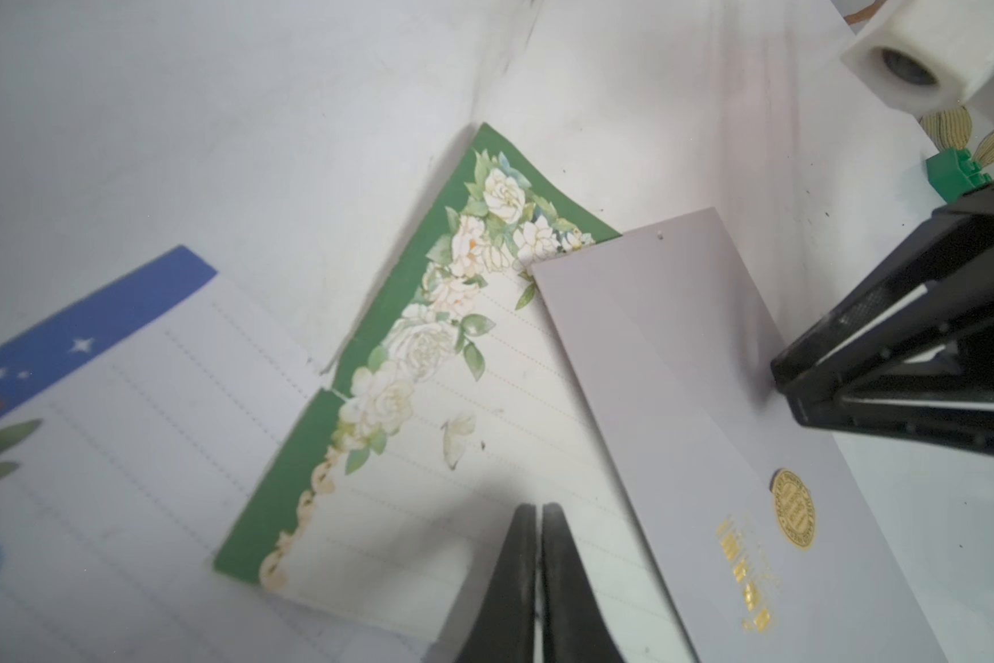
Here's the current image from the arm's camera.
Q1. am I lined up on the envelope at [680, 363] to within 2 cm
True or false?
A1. false

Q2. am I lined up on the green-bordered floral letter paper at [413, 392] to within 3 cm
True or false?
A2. false

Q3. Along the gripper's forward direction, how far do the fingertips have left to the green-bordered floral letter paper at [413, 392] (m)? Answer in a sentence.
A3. Projected onto the approach axis, the distance from the fingertips to the green-bordered floral letter paper at [413, 392] comes to 0.015 m.

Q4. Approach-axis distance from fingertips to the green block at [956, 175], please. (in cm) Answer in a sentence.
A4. Counting only the direction the gripper points, the green block at [956, 175] is ahead of the jaw tips by 27.4 cm.

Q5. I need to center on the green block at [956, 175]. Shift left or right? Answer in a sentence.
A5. To bring the tool in line with the green block at [956, 175], nudge it right.

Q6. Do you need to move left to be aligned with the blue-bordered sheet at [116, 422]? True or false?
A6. true

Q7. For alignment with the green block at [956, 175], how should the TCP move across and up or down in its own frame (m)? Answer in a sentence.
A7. The sideways and vertical offset from the gripper's axis to the green block at [956, 175] is 0.351 m right and 0.038 m up.

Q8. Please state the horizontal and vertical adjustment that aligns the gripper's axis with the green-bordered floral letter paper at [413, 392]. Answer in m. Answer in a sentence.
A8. In the gripper frame, pointing the fingers straight at the green-bordered floral letter paper at [413, 392] calls for a shift of 0.032 m left and 0.028 m up.

